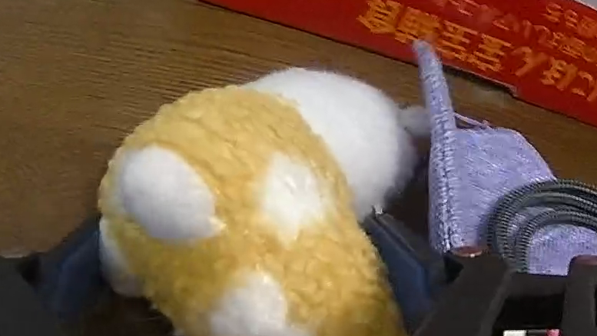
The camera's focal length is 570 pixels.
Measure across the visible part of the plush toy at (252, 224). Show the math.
Physical size ≈ 6.0 cm
Edge pixels: (101, 214), (365, 233)
Size in the image = sqrt((365 - 101)^2 + (233 - 214)^2) = 265 px
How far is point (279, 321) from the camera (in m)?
0.10
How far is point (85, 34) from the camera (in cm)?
25.8
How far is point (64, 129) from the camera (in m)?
0.21
